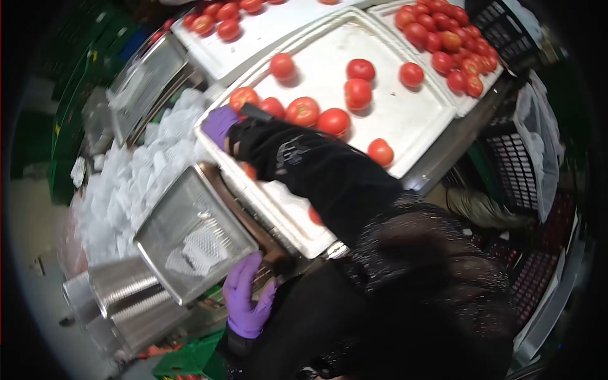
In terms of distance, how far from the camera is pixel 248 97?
0.387m

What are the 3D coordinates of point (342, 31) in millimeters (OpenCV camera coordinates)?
(111, -456, 407)

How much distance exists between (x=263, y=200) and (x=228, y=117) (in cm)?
20.0

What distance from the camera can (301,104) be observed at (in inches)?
15.39

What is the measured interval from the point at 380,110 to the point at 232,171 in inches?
15.29

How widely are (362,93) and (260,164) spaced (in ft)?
0.875

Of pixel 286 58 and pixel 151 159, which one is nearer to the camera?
pixel 286 58

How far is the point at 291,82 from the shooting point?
1.350 ft

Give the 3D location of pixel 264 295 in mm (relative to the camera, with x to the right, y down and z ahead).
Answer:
(-59, 157, 259)

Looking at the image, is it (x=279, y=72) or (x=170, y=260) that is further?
(x=279, y=72)

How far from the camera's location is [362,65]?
0.369m

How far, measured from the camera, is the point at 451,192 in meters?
1.126

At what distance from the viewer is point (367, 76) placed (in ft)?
1.222

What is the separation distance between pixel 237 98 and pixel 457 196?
1.409m

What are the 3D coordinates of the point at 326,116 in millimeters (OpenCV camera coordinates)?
(47, -158, 387)

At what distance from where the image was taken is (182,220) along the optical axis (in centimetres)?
38.9

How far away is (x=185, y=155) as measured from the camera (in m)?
0.435

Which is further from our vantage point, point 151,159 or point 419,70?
point 151,159

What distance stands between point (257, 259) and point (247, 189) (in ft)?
0.672

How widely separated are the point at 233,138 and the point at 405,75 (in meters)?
0.443

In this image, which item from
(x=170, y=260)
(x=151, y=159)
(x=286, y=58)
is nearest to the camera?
(x=170, y=260)

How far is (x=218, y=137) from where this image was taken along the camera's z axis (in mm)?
337

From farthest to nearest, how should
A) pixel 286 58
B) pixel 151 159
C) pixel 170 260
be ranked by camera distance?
pixel 151 159, pixel 286 58, pixel 170 260
